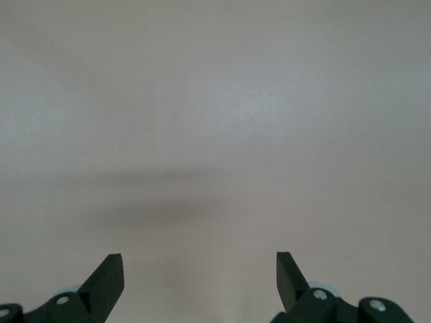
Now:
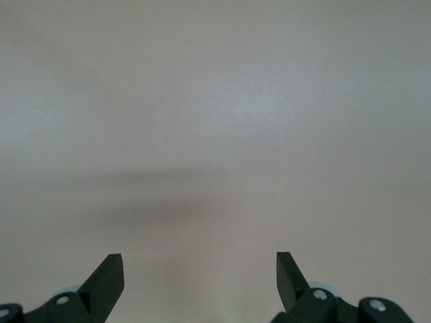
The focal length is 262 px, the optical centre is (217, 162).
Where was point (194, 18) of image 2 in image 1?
[195, 19]
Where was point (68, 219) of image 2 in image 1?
[68, 218]
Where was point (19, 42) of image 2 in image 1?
[20, 41]
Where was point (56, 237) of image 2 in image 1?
[57, 237]
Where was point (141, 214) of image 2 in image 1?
[141, 214]
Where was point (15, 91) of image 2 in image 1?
[17, 91]
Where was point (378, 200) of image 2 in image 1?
[378, 200]
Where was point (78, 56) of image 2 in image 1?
[80, 56]
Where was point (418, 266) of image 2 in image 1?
[418, 266]
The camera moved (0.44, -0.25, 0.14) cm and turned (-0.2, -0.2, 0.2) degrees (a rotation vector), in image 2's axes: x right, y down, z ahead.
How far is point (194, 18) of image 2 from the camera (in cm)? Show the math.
Same point in image 1: (195, 19)
Lens distortion: small
Corrected for the turn = (195, 19) rotated by (0.2, 0.2, -0.2) degrees = (195, 18)
Parallax in x = 195 − 194 = 1 px, too small to triangulate
Depth ≈ 59.1 cm
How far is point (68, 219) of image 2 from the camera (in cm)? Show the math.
Same point in image 1: (68, 218)
Lens distortion: small
Corrected for the turn = (68, 218) rotated by (0.2, 0.2, -0.2) degrees = (70, 217)
Parallax in x = 70 − 68 = 2 px, too small to triangulate
Depth ≈ 64.1 cm
